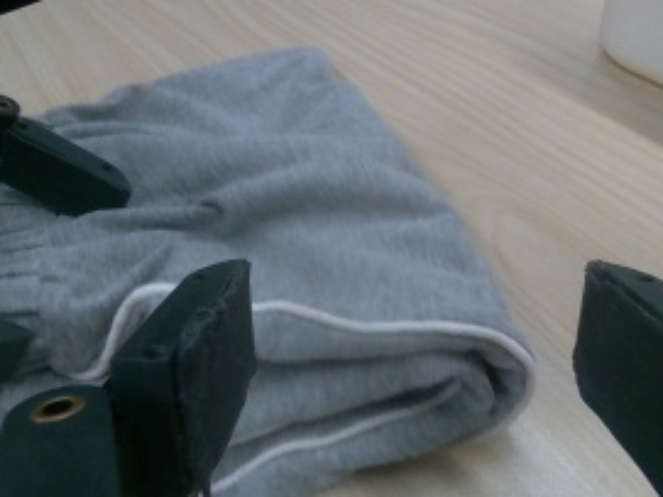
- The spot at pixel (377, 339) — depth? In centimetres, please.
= 12.1
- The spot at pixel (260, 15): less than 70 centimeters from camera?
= yep
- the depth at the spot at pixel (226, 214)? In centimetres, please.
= 18.4
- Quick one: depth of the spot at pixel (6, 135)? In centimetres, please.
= 17.2
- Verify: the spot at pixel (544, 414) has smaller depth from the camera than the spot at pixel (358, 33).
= yep
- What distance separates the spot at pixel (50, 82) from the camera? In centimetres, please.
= 32.6
